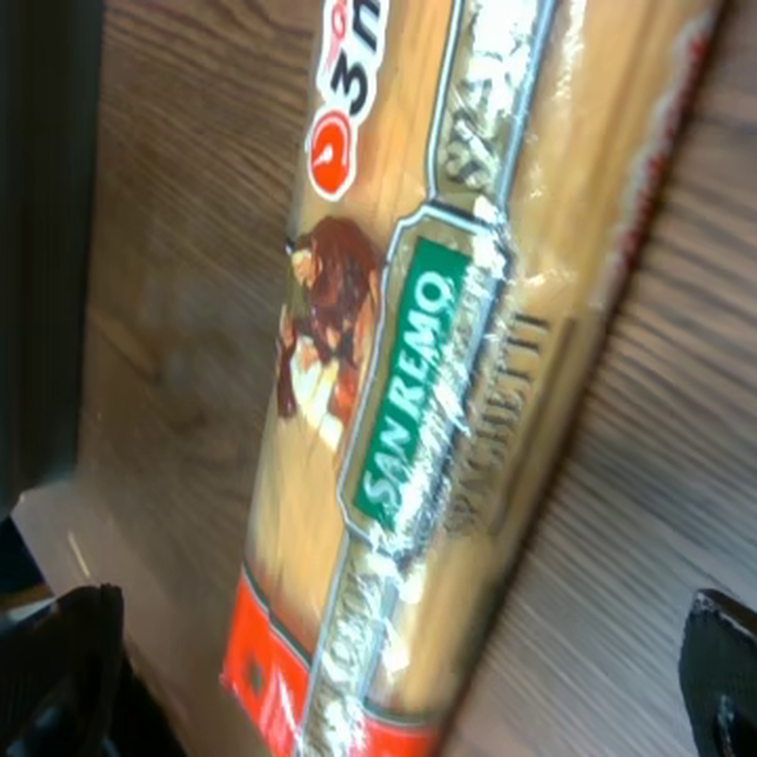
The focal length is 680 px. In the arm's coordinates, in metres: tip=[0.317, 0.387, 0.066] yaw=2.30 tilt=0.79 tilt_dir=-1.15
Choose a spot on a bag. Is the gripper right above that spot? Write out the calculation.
Bag: at (499, 104)
Going straight down, the gripper lands at: (641, 483)
Offset right in the image ≈ -0.017 m
Offset up in the image ≈ 0.076 m
Image right, in the arm's axes = (cos(yaw), sin(yaw)) = (cos(2.30), sin(2.30)) = (-0.666, 0.746)
Image up, in the arm's axes = (-sin(yaw), cos(yaw)) = (-0.746, -0.666)
Move = offset right × image right + offset up × image up = -0.017 × (-0.666, 0.746) + 0.076 × (-0.746, -0.666) = (-0.045, -0.063) m
Goal = tip + move = (0.317, 0.387) + (-0.045, -0.063) = (0.272, 0.324) m
Length of the move = √((-0.045)² + (-0.063)²) = 0.077 m
Lined up (within 0.02 m)? 0.077 ≥ 0.02, so no
